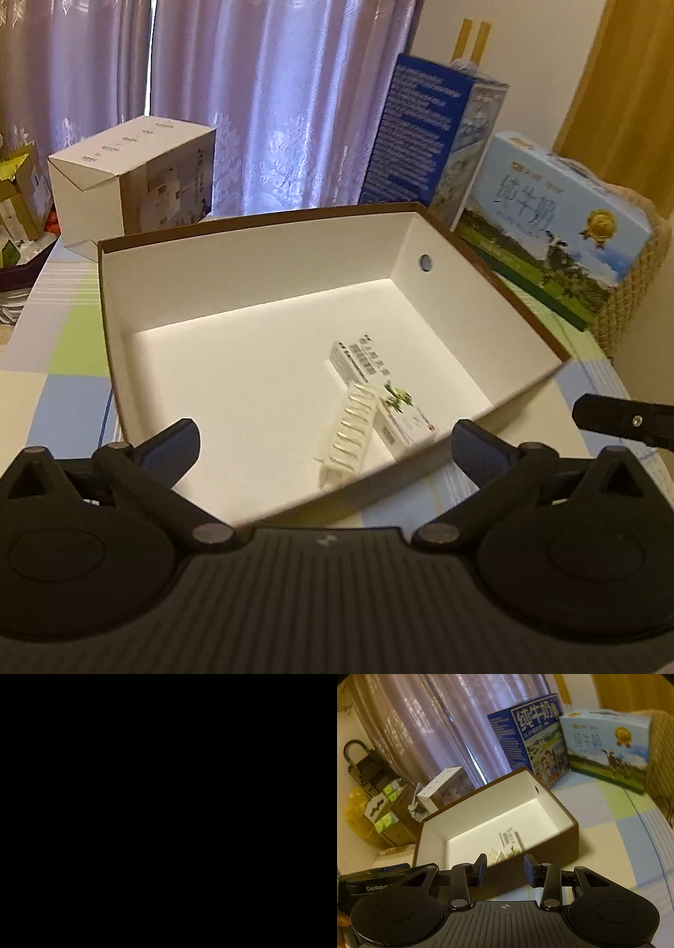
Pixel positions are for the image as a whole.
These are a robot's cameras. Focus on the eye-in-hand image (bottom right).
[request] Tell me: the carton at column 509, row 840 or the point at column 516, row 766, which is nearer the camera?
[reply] The carton at column 509, row 840.
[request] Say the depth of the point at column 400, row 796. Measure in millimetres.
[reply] Approx. 1028 mm.
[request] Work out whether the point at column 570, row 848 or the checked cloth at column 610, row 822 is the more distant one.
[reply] The checked cloth at column 610, row 822.
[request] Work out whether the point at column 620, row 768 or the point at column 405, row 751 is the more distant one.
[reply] The point at column 405, row 751.
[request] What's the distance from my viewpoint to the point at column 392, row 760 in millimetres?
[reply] Approx. 1405 mm.
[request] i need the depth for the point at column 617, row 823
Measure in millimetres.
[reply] Approx. 310 mm.
